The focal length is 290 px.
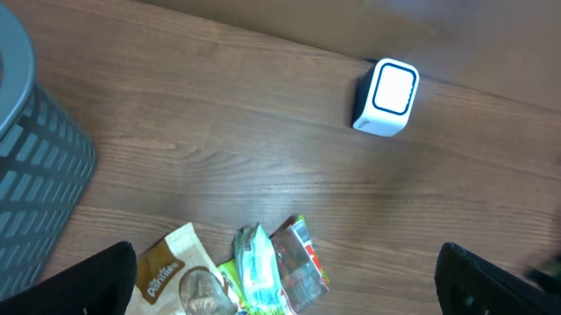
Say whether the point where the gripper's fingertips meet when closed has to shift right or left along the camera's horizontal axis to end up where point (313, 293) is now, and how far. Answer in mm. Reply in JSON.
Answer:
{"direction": "right", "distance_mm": 48}

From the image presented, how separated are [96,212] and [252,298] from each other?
0.904 ft

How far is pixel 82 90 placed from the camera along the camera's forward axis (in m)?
0.472

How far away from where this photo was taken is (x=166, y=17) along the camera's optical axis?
53.0cm

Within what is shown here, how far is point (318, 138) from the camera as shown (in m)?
0.547

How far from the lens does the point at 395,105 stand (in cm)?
51.9

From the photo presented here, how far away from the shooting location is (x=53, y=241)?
401 mm

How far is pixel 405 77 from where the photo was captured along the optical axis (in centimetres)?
51.5

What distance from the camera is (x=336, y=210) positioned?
0.526 m

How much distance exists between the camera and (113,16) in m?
0.508

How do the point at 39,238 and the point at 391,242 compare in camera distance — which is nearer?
the point at 39,238

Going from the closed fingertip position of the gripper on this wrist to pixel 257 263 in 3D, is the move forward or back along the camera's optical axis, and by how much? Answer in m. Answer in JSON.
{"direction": "forward", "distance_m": 0.316}

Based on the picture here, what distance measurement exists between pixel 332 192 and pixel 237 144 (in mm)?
195

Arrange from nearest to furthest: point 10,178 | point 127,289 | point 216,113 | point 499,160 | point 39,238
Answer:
1. point 127,289
2. point 10,178
3. point 39,238
4. point 216,113
5. point 499,160

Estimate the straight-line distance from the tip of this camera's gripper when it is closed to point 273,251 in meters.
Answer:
0.351

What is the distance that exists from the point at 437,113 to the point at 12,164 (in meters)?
0.697

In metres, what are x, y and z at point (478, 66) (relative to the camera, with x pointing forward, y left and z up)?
(0.582, -0.406, 0.192)

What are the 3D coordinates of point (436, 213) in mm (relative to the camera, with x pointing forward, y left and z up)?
(570, -311, -111)

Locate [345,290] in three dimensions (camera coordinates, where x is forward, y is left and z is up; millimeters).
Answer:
(500, -113, -232)

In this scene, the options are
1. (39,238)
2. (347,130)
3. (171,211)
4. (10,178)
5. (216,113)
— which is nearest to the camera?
(10,178)

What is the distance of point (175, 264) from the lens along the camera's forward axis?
418mm

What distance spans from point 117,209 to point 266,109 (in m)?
0.302

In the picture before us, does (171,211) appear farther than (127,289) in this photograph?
Yes

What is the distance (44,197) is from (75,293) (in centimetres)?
33.6

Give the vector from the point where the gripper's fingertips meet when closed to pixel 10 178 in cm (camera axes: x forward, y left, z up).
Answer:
(15.6, 24.1, 1.6)

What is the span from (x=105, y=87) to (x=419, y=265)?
652 mm
